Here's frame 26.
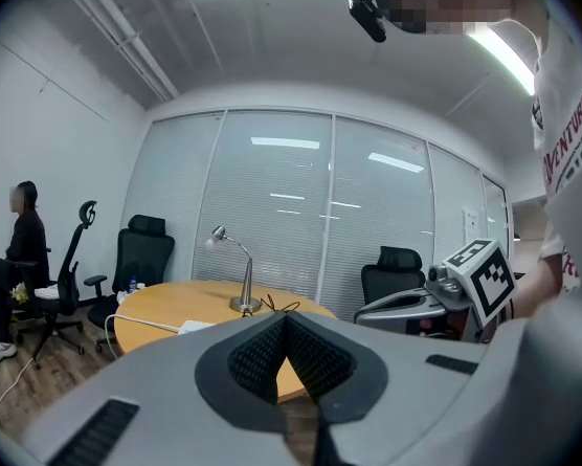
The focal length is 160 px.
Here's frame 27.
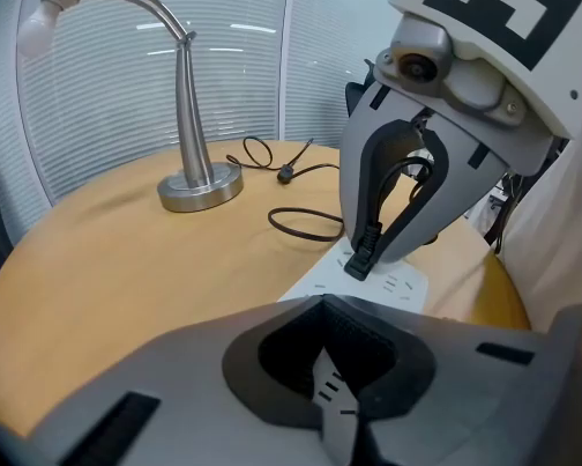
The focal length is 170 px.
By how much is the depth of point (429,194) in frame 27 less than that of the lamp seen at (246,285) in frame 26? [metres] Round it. 0.6 m
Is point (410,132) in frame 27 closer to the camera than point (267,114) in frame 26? Yes
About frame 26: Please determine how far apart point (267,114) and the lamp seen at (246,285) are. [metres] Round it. About 1.6 m
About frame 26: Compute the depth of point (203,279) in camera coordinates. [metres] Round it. About 1.2 m
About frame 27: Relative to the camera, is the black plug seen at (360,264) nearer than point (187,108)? Yes
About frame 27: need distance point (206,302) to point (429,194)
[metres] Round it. About 0.2 m
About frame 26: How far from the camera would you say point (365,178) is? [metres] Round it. About 1.3 m
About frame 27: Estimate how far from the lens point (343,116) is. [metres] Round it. About 0.9 m
